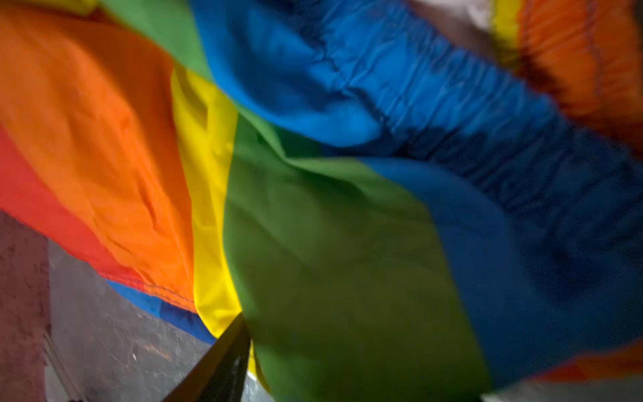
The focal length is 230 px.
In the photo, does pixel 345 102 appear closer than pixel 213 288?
Yes

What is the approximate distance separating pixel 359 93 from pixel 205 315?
11.9 centimetres

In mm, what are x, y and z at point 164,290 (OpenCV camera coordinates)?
(-93, 54, 138)

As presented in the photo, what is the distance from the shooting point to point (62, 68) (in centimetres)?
8.8

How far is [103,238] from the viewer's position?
4.76 inches

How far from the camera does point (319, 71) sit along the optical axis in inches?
2.71

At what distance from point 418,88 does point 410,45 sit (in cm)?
1.1

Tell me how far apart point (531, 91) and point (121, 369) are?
0.424m

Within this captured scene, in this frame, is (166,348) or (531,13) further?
(166,348)

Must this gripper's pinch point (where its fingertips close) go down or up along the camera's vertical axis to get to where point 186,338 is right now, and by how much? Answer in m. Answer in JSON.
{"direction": "down", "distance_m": 0.066}

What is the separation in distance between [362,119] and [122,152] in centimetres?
10.5

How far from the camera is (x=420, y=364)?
0.184 ft

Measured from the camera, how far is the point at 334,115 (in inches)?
2.62

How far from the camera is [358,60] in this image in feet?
0.216

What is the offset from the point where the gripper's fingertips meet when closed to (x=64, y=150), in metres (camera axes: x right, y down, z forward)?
(-0.110, -0.069, 0.005)

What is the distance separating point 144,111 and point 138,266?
90 millimetres

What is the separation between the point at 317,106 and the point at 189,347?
22.2 centimetres

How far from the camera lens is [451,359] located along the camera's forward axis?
54 mm

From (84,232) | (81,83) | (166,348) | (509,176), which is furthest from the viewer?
(166,348)

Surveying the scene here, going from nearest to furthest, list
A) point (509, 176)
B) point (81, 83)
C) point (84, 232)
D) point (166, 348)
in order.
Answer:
point (509, 176), point (81, 83), point (84, 232), point (166, 348)

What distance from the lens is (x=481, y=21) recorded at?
0.065 metres

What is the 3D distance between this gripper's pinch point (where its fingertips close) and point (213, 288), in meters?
0.052

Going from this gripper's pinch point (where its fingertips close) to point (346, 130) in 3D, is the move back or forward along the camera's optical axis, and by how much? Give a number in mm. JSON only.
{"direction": "back", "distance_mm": 27}

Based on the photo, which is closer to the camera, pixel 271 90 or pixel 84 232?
pixel 271 90

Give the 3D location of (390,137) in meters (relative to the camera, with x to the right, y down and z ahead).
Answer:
(0.022, -0.016, 0.067)

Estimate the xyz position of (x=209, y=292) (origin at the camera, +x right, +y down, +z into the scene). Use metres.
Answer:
(-0.052, 0.044, 0.110)

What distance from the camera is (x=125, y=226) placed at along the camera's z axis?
4.44 inches
